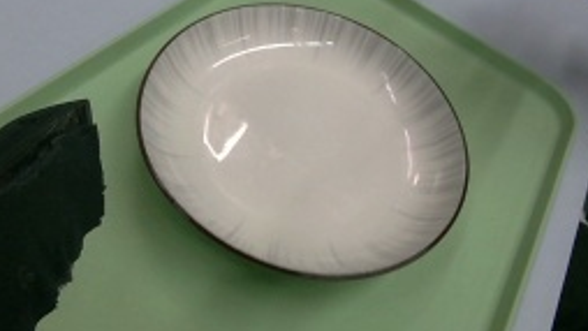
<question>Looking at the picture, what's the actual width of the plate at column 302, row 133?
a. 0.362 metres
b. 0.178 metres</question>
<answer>b.</answer>
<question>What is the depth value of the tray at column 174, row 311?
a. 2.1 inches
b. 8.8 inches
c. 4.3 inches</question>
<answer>b.</answer>
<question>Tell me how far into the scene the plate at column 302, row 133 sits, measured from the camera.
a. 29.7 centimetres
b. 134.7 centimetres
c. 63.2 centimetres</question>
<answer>a.</answer>
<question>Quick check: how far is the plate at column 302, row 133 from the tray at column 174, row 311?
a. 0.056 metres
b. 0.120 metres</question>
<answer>b.</answer>
